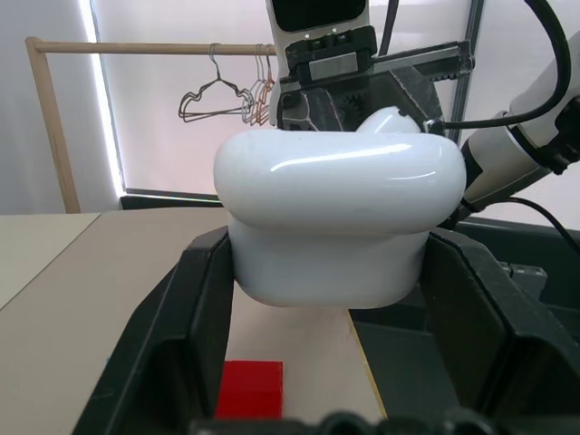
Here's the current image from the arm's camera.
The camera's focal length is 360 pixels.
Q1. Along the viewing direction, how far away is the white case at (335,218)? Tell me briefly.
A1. Approximately 7.6 centimetres.

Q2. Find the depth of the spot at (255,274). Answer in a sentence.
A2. The camera is 9.4 centimetres from the spot at (255,274).

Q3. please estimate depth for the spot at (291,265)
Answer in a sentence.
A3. I'd estimate 9.2 centimetres.

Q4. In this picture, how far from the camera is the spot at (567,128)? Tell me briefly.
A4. Around 26.4 centimetres.

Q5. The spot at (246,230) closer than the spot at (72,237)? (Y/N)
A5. Y

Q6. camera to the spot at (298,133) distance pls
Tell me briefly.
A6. Around 8.0 centimetres.

